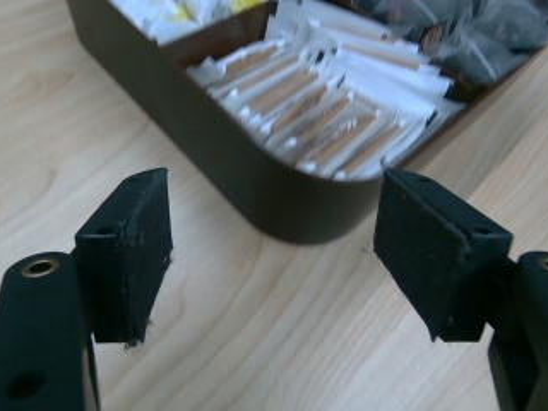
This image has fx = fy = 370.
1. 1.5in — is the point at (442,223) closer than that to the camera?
No
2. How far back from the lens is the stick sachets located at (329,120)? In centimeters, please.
17.8cm
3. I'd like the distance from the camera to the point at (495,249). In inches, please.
2.9in
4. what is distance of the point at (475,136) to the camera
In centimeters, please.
26.5cm
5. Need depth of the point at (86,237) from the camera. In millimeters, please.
71mm
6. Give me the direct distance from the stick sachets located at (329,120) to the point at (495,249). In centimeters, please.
11.5cm
